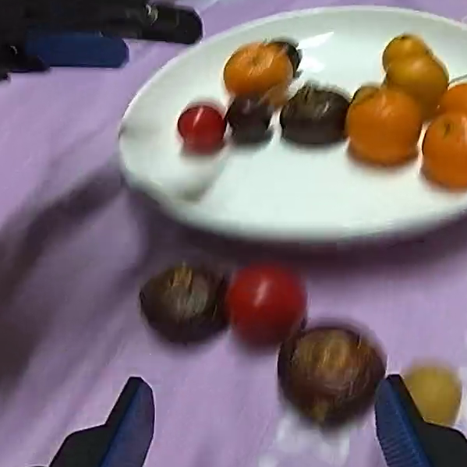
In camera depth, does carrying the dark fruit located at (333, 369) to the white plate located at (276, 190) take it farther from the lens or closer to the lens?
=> farther
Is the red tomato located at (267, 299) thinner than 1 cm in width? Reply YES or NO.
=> NO.
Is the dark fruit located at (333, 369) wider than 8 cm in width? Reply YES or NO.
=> NO.
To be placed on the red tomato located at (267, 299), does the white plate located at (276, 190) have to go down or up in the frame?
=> down
